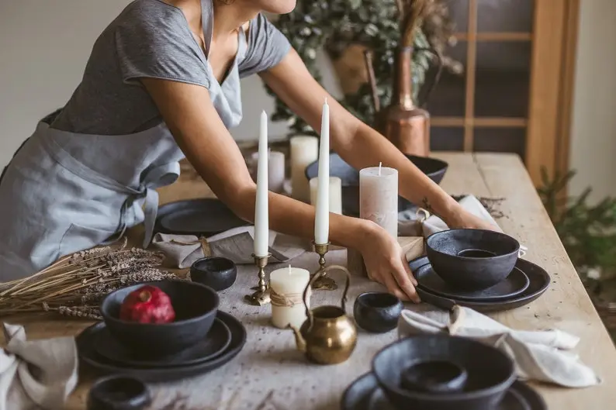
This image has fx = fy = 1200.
What's the camera's distance to the crumpled white napkin at <510, 341>?
1.83 metres

Estimate the distance between the camera and the large black serving bowl at <354, 179>.
2.89 metres

For this image, determine the depth of the black ceramic plate at <160, 371>.
1.76 metres

Please tell me the depth of the brass teapot at <327, 329> as seen from the camera.
1.82 metres

Taking depth into account, what's the distance between the black ceramic plate at <160, 371> and the brass teapot at <327, 329>?
0.26 metres

Determine whether the spot at <391, 307> is positioned farther from the camera than the spot at <344, 18>. Answer yes or no.
no

nearer the camera? the spot at <520, 300> or the spot at <129, 232>
the spot at <520, 300>

Find the real distance, not the image one, between the spot at <391, 307> and the large black serving bowl at <354, 179>.
1.00 metres

